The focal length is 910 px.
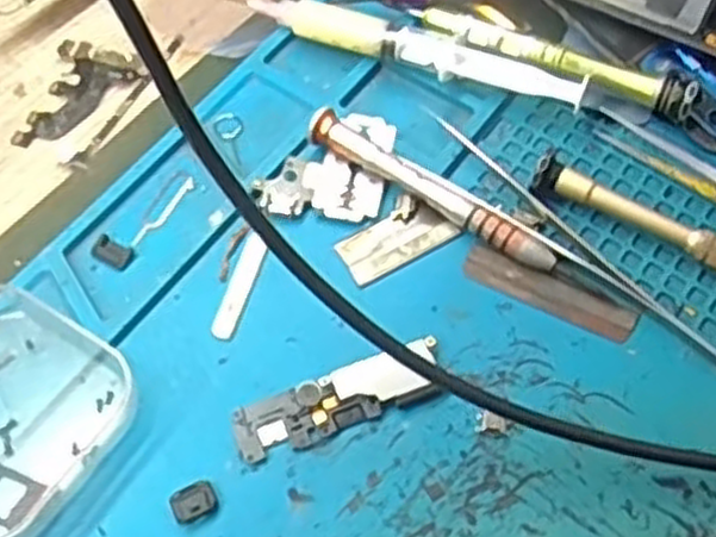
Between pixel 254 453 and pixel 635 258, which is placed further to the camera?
pixel 635 258

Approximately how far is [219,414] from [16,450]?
57mm

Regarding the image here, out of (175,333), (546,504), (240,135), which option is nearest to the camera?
(546,504)

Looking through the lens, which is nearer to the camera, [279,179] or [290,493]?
[290,493]

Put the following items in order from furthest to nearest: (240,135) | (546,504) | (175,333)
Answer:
1. (240,135)
2. (175,333)
3. (546,504)

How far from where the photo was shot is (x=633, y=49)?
0.330 metres

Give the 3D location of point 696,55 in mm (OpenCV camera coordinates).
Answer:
(123, -77, 322)

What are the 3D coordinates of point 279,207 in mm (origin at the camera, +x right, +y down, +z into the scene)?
(-26, -20, 304)

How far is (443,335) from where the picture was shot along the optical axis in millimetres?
284

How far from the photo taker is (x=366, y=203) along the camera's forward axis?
1.005 ft

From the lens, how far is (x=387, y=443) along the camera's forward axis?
0.268m

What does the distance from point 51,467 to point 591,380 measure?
0.159 metres

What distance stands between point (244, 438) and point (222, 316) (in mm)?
41

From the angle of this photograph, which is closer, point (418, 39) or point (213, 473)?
point (213, 473)

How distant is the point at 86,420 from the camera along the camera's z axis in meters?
0.269

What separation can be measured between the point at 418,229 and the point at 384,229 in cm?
1.2

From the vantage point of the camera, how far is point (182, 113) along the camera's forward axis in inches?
8.55

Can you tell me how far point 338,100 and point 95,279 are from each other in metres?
0.105

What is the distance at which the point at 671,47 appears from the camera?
0.327m

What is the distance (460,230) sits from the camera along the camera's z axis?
299 mm

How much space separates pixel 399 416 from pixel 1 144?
0.174 metres

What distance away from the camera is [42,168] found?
32.3 cm

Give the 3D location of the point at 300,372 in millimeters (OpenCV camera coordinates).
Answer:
(-17, 32, 280)
